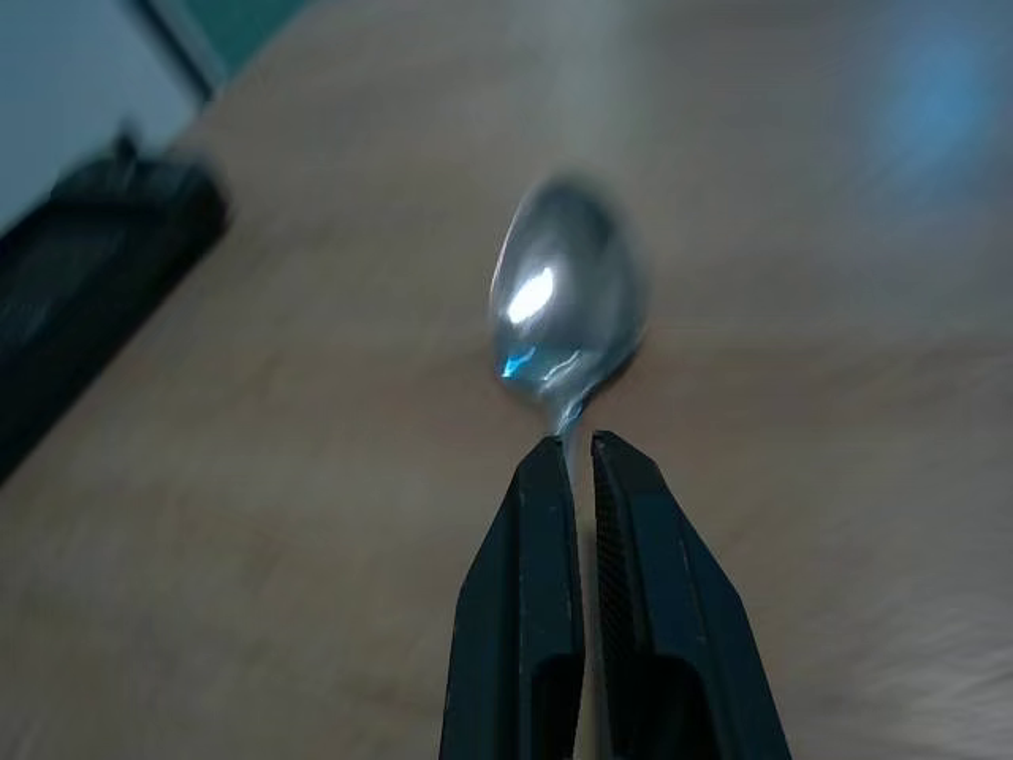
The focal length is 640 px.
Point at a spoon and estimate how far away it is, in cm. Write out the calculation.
Position in the image: (567, 296)
Edges: (511, 389), (615, 213)
Size in the image = √((615 - 511)² + (389 - 213)²) = 204 px
Actual size ≈ 4.8 cm
Depth = focal length · actual size / size in the image = 640 · 4.8 / 204 = 15.1 cm
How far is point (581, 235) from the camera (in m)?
0.14
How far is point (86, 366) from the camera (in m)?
0.23
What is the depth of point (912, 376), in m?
0.12
